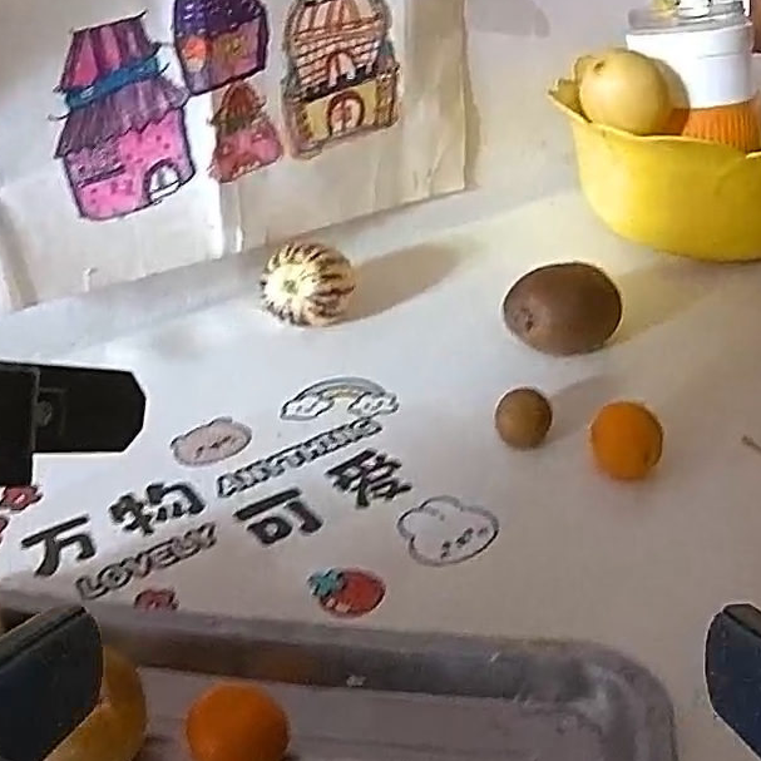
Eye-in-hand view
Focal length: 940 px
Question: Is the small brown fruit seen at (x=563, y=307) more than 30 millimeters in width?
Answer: Yes

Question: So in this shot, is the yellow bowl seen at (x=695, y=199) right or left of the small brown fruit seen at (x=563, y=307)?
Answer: right

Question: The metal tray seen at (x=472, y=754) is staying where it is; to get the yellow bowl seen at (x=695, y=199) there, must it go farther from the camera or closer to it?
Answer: closer

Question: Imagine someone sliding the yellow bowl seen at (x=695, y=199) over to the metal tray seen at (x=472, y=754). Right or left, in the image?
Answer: left

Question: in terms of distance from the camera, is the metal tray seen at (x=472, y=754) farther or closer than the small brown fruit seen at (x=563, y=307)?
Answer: closer

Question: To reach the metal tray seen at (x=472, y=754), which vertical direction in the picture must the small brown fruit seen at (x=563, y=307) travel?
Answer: down

